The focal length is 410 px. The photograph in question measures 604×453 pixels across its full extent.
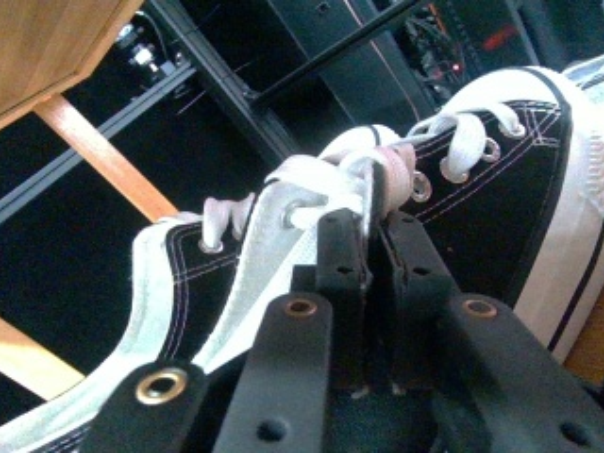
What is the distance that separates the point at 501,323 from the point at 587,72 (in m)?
1.84

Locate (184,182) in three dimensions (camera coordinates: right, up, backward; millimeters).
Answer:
(-298, 113, -1058)

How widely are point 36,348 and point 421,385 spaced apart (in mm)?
253

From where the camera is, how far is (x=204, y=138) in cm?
110.5

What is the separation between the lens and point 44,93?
10.13 inches

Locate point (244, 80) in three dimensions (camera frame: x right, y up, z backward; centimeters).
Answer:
(-15.6, 40.2, -113.4)

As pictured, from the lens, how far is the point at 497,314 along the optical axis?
0.07 metres

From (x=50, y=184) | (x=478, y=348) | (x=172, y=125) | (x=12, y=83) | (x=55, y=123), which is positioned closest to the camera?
(x=478, y=348)

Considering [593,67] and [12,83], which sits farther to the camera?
[593,67]

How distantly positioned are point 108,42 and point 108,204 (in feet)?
2.53

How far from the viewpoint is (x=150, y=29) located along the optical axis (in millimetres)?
1078

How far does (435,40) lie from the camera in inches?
53.57

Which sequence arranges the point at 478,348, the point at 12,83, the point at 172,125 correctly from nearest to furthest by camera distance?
the point at 478,348, the point at 12,83, the point at 172,125

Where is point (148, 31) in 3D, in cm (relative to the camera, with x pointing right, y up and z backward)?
(-39.5, 50.4, -107.5)

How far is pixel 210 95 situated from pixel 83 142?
882 mm

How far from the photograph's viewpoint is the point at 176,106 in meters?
1.07

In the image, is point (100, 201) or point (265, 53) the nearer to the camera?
point (100, 201)

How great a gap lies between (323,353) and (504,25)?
144.6cm

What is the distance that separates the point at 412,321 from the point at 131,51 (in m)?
1.16

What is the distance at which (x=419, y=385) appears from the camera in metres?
0.08

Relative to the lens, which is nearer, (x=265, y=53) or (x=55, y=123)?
(x=55, y=123)

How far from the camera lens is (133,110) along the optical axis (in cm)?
100.5

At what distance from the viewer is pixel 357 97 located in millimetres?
1242
